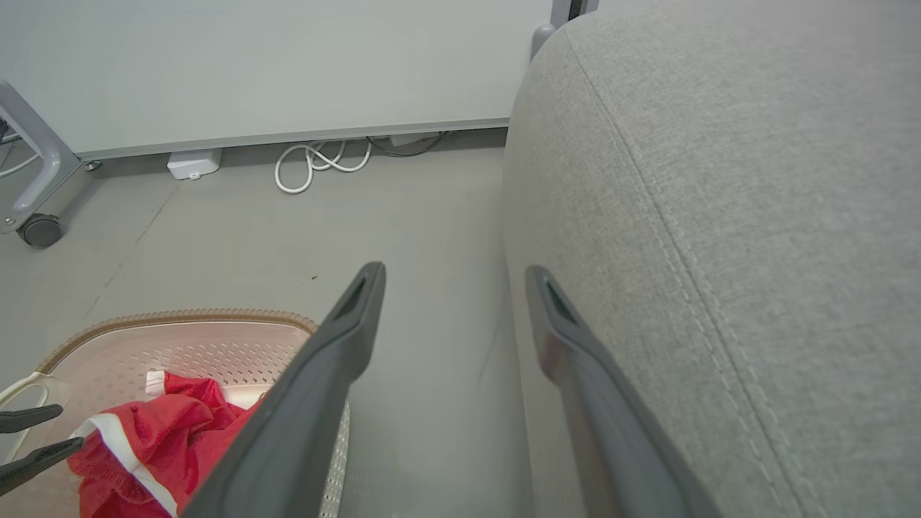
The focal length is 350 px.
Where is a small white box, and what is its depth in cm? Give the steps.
Position in the image: (192, 164)
Edge pixels: (168, 167), (219, 162)
Size in the image = sqrt((219 - 168)^2 + (167 - 162)^2) = 51 px
Physical size ≈ 9.9 cm
Distance from the camera = focal length * physical size / size in the image = 350 * 9.9 / 51 = 67.9 cm
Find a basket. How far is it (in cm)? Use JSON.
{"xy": [180, 339], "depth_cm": 35.2}
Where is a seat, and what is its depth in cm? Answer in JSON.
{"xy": [719, 180], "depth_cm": 14.9}
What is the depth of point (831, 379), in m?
0.097
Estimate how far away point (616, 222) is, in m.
0.171
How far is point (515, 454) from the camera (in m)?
0.391
